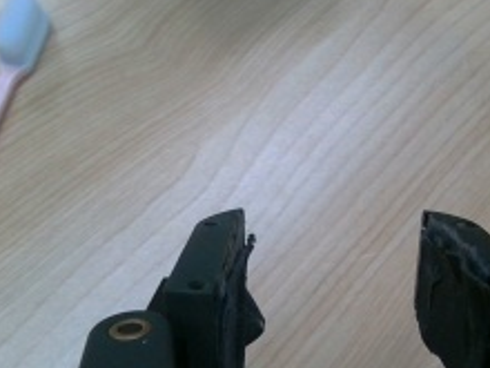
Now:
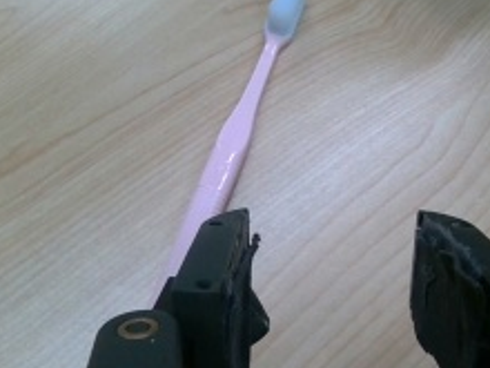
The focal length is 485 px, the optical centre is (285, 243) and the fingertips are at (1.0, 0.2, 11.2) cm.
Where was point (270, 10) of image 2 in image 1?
out of view
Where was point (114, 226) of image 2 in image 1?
out of view
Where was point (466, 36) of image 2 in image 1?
[238, 52]
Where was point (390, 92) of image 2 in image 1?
[148, 121]
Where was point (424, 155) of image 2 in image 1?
[184, 188]
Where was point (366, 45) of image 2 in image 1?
[122, 70]
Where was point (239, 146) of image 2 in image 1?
out of view
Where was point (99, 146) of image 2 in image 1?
out of view
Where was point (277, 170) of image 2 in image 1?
[10, 221]
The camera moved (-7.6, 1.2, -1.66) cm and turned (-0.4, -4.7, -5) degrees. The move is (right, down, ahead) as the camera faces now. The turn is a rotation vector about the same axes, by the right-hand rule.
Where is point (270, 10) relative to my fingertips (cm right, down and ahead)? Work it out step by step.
Same point in image 1: out of view, so can't triangulate
Depth ≈ 19.2 cm
Right of the camera = (x - centre x) * depth / focal length = (270 - 285) * 19.2 / 485 = -0.6 cm
Down from the camera = (y - centre y) * depth / focal length = (10 - 243) * 19.2 / 485 = -9.2 cm
Offset = (right, down, depth) - fingertips = (-0.6, -9.2, 19.2) - (1.0, 0.2, 11.2) = (-1.6, -9.4, 8.0) cm
Would the fingertips close on that exact spot? no
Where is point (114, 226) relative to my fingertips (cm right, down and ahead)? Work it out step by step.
Same point in image 1: out of view, so can't triangulate
Depth ≈ 17.7 cm
Right of the camera = (x - centre x) * depth / focal length = (114 - 285) * 17.7 / 485 = -6.2 cm
Down from the camera = (y - centre y) * depth / focal length = (226 - 243) * 17.7 / 485 = -0.6 cm
Offset = (right, down, depth) - fingertips = (-6.2, -0.6, 17.7) - (1.0, 0.2, 11.2) = (-7.2, -0.8, 6.5) cm
Would the fingertips close on that exact spot? no
